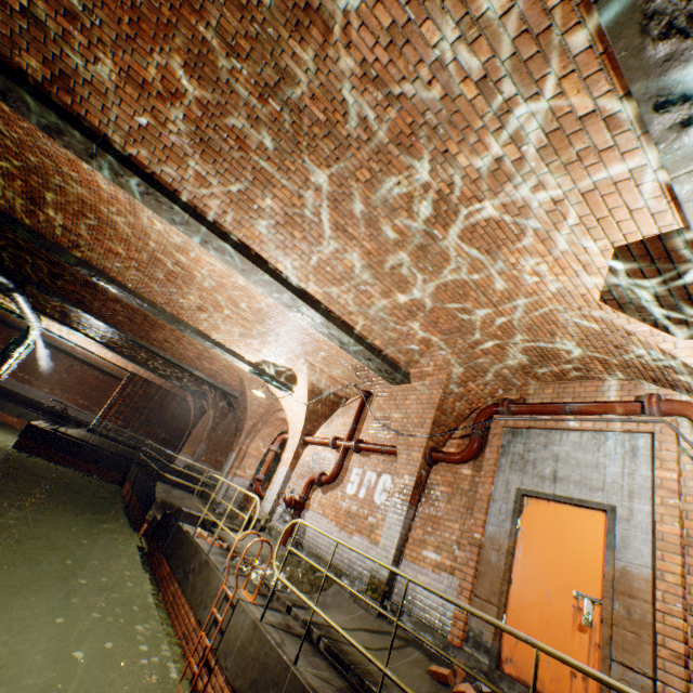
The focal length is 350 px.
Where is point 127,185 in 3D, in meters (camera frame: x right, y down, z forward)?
(-3.03, -2.22, 4.79)

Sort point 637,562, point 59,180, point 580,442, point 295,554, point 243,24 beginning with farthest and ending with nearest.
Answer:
point 295,554 → point 59,180 → point 580,442 → point 637,562 → point 243,24

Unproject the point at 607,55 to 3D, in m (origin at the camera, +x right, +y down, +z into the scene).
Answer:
(1.58, -1.76, 2.09)

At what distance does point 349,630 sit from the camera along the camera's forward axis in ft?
17.2

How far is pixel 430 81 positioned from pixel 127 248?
23.7 feet

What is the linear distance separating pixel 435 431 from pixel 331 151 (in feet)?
17.0

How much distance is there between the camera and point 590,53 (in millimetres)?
2125

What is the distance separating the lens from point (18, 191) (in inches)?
273

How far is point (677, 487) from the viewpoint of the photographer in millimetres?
3900

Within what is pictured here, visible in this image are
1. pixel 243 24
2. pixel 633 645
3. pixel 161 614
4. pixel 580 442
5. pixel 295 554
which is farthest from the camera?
pixel 295 554

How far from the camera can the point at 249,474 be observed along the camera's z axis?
46.0ft

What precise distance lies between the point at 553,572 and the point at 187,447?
69.3 feet

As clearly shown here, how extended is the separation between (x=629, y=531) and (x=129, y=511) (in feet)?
51.4

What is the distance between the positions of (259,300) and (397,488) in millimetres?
4714

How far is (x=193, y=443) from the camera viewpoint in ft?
68.3

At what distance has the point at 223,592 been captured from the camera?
219 inches

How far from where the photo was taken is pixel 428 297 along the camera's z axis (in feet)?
16.9

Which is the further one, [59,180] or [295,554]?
[295,554]

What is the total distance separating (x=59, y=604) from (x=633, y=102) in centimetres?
1880

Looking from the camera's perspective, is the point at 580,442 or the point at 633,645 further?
the point at 580,442

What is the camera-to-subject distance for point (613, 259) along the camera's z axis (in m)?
3.35

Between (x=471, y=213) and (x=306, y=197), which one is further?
(x=306, y=197)

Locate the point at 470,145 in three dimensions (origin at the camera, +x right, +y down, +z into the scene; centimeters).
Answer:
(109, -177, 305)
